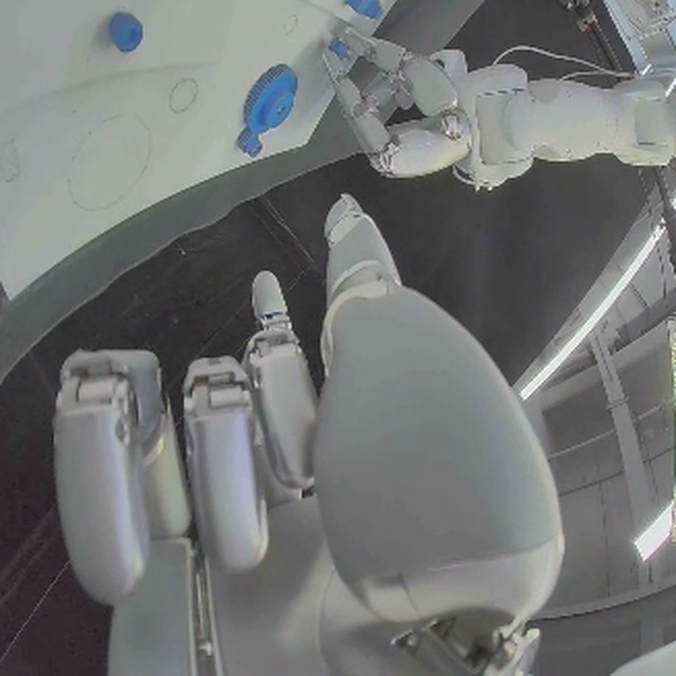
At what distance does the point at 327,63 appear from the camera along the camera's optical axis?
23.7cm

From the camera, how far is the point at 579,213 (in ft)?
2.281

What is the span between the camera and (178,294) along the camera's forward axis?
703mm

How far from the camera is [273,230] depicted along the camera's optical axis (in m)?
0.959

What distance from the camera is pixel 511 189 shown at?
29.37 inches

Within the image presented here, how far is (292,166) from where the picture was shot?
427 mm

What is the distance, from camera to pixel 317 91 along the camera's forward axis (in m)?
0.299

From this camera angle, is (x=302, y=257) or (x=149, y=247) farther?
(x=302, y=257)

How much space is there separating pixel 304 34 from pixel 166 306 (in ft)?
2.178

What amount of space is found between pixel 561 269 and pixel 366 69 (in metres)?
0.912

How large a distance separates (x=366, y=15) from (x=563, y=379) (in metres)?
3.122

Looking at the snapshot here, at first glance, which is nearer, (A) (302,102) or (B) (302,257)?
(A) (302,102)

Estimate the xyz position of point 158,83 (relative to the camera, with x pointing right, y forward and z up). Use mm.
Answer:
(-117, 127, 129)

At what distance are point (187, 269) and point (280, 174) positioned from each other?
18.82 inches

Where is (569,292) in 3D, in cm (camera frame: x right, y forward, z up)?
(88.4, 83.2, 13.4)

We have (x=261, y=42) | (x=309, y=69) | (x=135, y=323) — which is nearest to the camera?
(x=261, y=42)

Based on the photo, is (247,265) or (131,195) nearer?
(131,195)

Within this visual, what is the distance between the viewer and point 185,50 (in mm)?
124

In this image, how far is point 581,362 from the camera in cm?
204.6

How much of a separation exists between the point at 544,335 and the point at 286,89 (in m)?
1.163

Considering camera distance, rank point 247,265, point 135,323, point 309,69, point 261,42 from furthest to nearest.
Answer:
1. point 247,265
2. point 135,323
3. point 309,69
4. point 261,42

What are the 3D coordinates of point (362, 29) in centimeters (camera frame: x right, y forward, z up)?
(2.7, 24.6, 28.9)

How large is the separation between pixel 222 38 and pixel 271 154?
201 millimetres
